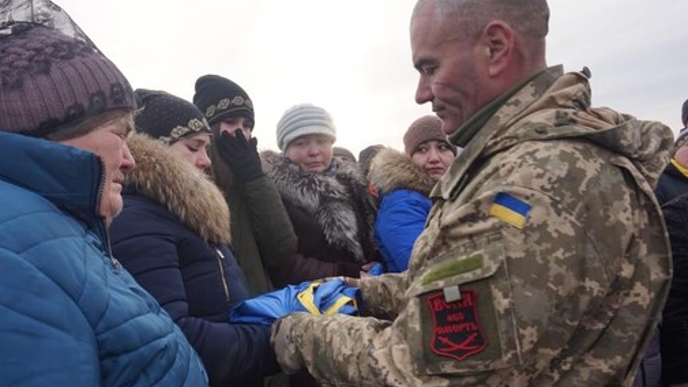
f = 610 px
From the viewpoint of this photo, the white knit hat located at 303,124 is 2.20 m away.
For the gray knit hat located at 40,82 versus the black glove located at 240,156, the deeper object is the black glove.
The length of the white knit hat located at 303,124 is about 0.20 m.
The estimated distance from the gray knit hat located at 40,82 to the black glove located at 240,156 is 1.01 m.
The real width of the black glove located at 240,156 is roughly 0.11 m.
